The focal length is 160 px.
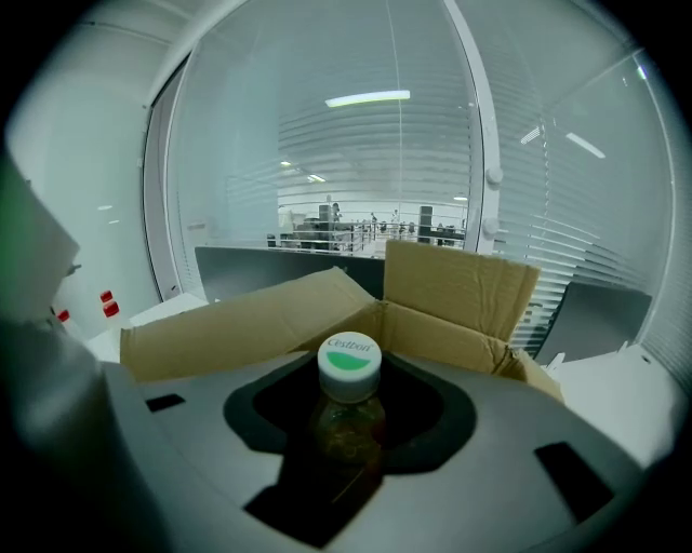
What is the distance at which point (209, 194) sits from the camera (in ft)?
1.618

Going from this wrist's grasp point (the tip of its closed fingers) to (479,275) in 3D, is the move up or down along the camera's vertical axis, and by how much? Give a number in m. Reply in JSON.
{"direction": "up", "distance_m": 0.048}

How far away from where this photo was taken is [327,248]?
1.339ft

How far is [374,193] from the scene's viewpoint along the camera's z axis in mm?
336

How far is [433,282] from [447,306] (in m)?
0.034

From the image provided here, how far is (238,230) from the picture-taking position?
497 millimetres

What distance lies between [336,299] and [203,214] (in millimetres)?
718

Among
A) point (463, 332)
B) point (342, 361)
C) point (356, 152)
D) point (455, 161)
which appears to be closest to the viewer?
point (342, 361)

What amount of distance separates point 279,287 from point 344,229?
0.232m

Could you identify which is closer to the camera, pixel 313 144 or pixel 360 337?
pixel 360 337

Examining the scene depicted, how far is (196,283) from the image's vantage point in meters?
0.614

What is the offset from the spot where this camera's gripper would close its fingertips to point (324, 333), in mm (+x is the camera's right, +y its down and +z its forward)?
(-18, 15, 63)

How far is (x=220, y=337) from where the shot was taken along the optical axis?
12.3 centimetres

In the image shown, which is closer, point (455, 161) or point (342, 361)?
point (342, 361)

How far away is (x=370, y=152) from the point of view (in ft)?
1.012

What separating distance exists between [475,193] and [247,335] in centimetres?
42.3

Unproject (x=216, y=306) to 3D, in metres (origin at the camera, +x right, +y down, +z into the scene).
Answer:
(-0.142, 0.038, 0.147)

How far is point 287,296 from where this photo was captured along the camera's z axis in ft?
0.638

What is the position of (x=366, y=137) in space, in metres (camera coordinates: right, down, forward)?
(0.040, -0.294, 0.299)

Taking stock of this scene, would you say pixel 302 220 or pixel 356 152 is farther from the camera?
pixel 302 220

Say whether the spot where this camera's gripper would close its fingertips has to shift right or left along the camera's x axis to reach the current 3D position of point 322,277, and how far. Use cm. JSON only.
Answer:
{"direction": "left", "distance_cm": 3.2}

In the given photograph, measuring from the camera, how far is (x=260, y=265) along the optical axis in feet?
1.313

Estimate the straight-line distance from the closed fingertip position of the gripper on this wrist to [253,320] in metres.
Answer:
0.101

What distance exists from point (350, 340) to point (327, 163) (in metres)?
0.394

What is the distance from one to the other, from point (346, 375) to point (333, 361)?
0.011m

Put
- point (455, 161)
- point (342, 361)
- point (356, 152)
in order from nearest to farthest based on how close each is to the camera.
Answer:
point (342, 361) → point (455, 161) → point (356, 152)

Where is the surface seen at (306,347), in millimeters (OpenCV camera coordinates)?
(-41, 76, 150)
